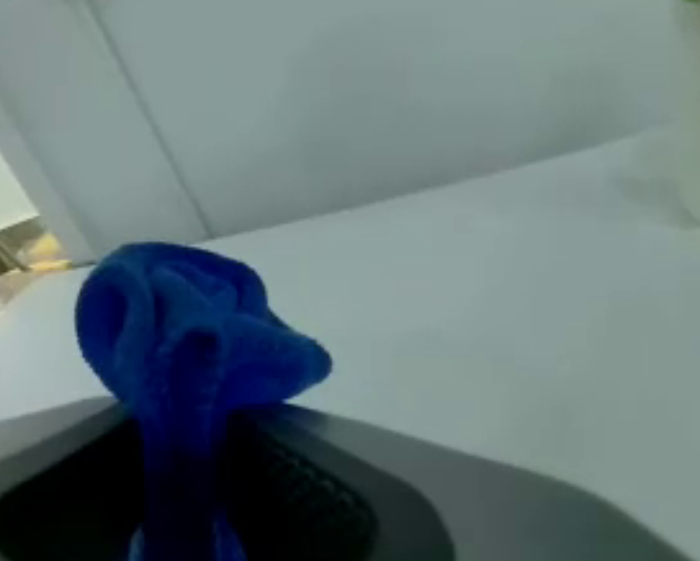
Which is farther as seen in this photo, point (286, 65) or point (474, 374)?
point (286, 65)

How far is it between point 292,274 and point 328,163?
10.23 inches

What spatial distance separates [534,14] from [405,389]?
0.504m

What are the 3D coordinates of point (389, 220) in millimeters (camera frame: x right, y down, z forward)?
(45, -65, 443)

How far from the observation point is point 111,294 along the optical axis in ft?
0.291

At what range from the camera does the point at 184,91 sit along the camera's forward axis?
1.704ft

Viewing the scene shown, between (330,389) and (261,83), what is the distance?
446 mm

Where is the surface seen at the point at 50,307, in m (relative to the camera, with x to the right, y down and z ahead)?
(-0.467, 0.066, 0.504)

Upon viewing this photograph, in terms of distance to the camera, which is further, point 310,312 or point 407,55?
point 407,55

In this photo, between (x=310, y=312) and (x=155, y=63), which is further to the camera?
(x=155, y=63)

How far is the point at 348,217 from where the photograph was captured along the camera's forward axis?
473 mm

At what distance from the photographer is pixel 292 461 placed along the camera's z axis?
0.272 feet

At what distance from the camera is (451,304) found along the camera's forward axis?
325mm

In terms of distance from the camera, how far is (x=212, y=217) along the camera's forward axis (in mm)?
668

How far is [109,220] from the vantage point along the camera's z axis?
2.193 ft

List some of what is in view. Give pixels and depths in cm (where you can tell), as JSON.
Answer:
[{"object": "cloth", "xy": [181, 325], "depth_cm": 9.1}, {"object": "vase", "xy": [698, 111]}]

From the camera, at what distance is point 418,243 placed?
1.310ft

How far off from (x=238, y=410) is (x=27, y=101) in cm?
76.6
